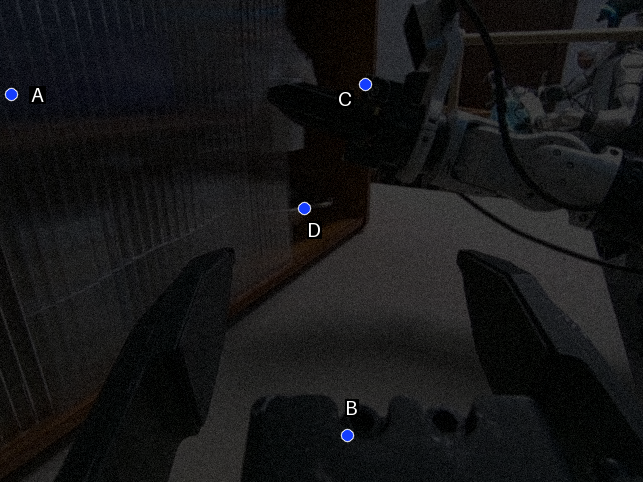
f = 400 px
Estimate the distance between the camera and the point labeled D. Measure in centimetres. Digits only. 49.5
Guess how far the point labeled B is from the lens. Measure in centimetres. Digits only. 5.5
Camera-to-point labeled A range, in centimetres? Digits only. 17.4
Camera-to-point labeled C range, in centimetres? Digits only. 27.7
